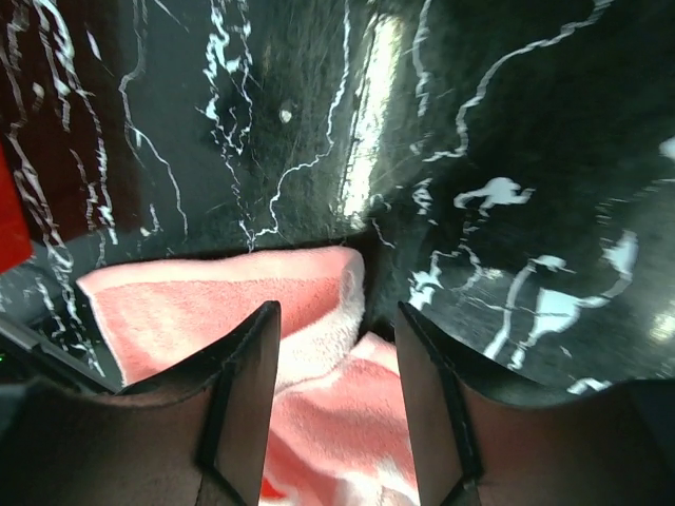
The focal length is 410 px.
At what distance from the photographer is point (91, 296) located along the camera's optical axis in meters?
0.286

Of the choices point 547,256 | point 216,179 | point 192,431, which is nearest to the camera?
point 192,431

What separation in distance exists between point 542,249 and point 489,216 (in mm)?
20

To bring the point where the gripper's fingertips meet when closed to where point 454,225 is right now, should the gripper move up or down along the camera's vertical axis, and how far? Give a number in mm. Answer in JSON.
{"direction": "up", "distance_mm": 31}

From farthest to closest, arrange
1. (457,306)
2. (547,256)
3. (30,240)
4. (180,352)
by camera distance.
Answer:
(30,240), (180,352), (457,306), (547,256)

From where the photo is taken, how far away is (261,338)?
0.365 feet

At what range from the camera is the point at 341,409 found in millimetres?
207

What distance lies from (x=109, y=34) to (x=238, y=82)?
6.9 centimetres

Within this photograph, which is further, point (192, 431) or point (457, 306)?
point (457, 306)

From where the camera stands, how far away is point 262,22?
0.143m

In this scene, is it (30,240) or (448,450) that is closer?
(448,450)

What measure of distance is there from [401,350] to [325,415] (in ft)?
0.309

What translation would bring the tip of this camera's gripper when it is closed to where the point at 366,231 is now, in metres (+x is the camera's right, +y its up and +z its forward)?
(0.012, 0.030, 0.017)

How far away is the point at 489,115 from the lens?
0.125m

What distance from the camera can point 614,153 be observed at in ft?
0.378

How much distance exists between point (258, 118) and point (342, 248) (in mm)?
61

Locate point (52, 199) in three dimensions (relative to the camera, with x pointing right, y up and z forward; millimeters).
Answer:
(-187, 37, 264)

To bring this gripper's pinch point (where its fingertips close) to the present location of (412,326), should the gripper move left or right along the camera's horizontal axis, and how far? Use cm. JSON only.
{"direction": "right", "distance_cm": 2.2}

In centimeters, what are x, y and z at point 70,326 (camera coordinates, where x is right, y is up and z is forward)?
(-23.3, -5.9, 35.1)

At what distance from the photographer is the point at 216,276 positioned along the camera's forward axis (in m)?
0.220

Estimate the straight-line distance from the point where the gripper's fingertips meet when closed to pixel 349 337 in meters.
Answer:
0.038

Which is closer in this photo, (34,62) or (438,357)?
(438,357)

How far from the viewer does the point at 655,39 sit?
0.329ft

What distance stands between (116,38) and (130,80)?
0.056 ft

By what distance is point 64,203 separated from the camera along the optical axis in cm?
25.9

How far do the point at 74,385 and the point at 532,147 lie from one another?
464mm

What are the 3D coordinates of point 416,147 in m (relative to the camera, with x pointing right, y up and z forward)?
(0.025, 0.038, 0.140)
